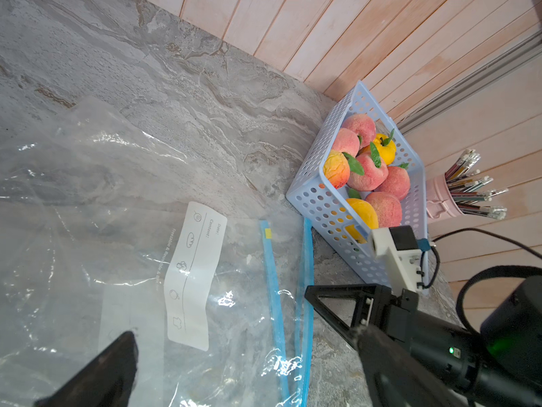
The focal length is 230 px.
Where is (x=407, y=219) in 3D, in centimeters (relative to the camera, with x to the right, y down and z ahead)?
(26.5, 3.0, 47.8)

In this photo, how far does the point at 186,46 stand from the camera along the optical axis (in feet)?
1.138

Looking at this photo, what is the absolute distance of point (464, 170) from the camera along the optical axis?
1.617ft

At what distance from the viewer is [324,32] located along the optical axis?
0.444 metres

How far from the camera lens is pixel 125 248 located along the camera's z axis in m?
0.206

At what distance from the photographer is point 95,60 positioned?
251 mm

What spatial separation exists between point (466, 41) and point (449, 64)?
2.00 inches

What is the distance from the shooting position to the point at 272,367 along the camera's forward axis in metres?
0.257

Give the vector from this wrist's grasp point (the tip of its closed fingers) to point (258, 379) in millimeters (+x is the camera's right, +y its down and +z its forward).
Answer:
(-5, 125, 148)

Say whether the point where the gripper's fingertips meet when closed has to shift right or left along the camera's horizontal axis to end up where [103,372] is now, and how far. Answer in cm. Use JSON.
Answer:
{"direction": "left", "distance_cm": 4.4}

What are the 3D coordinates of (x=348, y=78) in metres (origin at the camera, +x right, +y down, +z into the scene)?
(0.177, -0.271, 0.556)

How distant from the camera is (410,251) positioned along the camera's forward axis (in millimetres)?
268

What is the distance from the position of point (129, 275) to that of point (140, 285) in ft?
0.043

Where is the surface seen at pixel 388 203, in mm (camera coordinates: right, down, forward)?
(207, 1, 431)

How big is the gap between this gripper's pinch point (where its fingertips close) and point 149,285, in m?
0.160

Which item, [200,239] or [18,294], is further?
[200,239]

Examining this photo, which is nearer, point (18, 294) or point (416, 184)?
point (18, 294)

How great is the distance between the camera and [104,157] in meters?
0.222

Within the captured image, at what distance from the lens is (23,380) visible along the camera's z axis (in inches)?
5.53

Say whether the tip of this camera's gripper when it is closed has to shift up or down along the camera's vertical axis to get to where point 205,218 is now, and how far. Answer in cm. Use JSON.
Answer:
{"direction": "up", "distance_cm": 3.5}

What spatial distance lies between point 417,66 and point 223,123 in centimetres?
50.6

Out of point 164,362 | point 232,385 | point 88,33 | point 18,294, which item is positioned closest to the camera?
point 18,294

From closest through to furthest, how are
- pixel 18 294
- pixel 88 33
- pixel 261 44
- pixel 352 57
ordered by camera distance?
pixel 18 294, pixel 88 33, pixel 261 44, pixel 352 57

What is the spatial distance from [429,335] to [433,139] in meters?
0.640

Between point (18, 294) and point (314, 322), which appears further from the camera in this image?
point (314, 322)

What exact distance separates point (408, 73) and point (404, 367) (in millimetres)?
671

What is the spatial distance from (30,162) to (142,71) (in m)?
0.169
